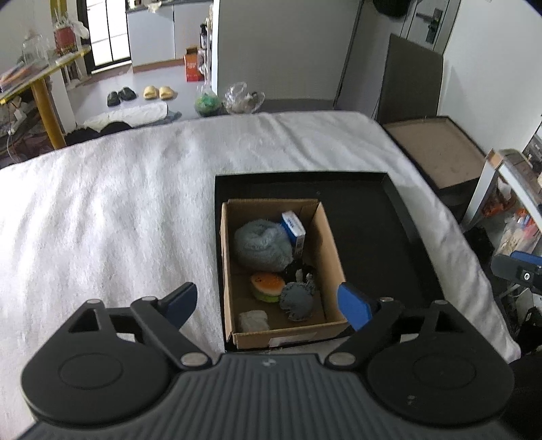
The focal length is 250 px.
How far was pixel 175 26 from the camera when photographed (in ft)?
5.703

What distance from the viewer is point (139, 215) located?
1.525ft

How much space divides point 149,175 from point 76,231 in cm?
21.8

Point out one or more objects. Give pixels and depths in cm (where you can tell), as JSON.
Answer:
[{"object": "black tray", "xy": [399, 210], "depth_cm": 51.5}, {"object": "brown-topped low cabinet", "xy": [440, 152], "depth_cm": 71.3}, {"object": "grey plush", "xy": [298, 301], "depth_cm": 34.6}, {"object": "burger-like plush", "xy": [266, 287], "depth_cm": 35.1}, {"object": "yellow table", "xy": [44, 88]}, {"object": "grey-blue fluffy towel", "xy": [261, 245], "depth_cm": 34.7}]

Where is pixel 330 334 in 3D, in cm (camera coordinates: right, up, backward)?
(8.2, -14.4, -30.2)

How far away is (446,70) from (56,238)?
1.512 metres

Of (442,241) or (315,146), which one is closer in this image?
(442,241)

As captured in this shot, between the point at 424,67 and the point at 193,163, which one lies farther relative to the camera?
the point at 424,67

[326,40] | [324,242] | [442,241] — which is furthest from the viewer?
[326,40]

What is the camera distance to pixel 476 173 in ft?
2.152

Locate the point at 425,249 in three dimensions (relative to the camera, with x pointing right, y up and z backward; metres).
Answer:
(0.319, -0.050, -0.439)

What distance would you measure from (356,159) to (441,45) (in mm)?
862

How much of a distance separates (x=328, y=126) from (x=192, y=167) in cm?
42.9

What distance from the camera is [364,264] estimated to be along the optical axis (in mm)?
438

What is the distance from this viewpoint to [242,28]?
1138mm

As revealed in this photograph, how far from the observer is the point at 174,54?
200.2 centimetres

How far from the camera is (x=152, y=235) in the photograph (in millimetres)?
434

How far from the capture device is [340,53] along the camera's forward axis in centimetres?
140.6
